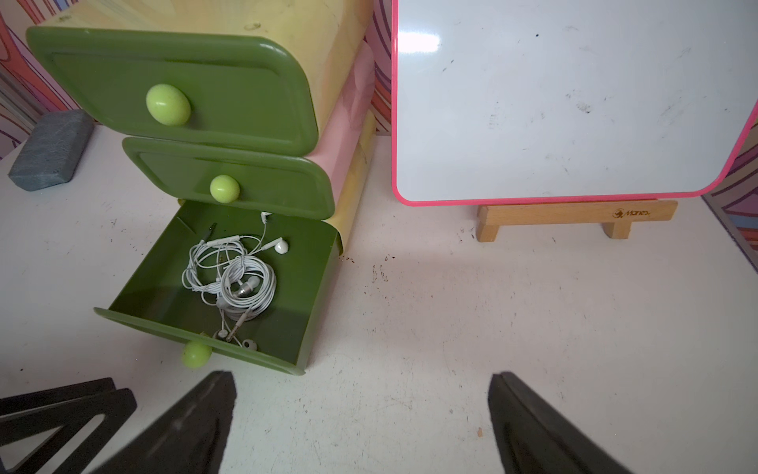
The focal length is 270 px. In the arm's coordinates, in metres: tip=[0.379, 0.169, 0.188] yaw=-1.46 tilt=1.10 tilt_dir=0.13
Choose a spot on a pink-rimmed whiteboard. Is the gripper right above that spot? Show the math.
Pink-rimmed whiteboard: pixel (582, 99)
Where the gripper would land: (374, 423)
Error right in the picture ~ 0.207 m
Error up in the picture ~ 0.236 m
Picture right, in the arm's axes = (cos(yaw), sin(yaw)) = (cos(-1.46), sin(-1.46)) = (0.111, -0.994)
Picture up, in the arm's axes = (-sin(yaw), cos(yaw)) = (0.994, 0.111)
Move = error right * picture right + error up * picture up = 0.207 * (0.111, -0.994) + 0.236 * (0.994, 0.111) = (0.258, -0.180) m
New position = tip + move = (0.379, 0.169) + (0.258, -0.180) = (0.637, -0.011) m
Length of the move = sqrt(0.258**2 + (-0.180)**2) = 0.315 m
Lined up (within 0.02 m)? 0.315 >= 0.02, so no
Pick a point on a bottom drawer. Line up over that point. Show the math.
Bottom drawer: pixel (156, 307)
Where the gripper would land: (374, 423)
Error right in the picture ~ -0.242 m
Error up in the picture ~ 0.100 m
Picture right, in the arm's axes = (cos(yaw), sin(yaw)) = (cos(-1.46), sin(-1.46)) = (0.111, -0.994)
Picture up, in the arm's axes = (-sin(yaw), cos(yaw)) = (0.994, 0.111)
Move = error right * picture right + error up * picture up = -0.242 * (0.111, -0.994) + 0.100 * (0.994, 0.111) = (0.073, 0.252) m
New position = tip + move = (0.379, 0.169) + (0.073, 0.252) = (0.452, 0.421) m
Length of the move = sqrt(0.073**2 + 0.252**2) = 0.262 m
Lined up to begin with (within 0.02 m)? 0.262 >= 0.02, so no
